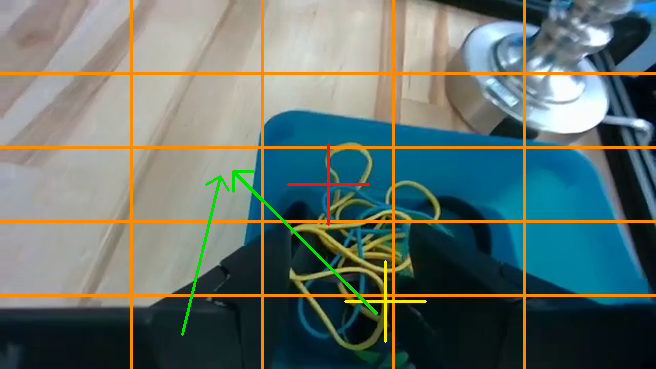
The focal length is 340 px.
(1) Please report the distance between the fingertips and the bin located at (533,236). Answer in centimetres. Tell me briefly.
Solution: The bin located at (533,236) lies roughly 16.3 centimetres from the fingertips.
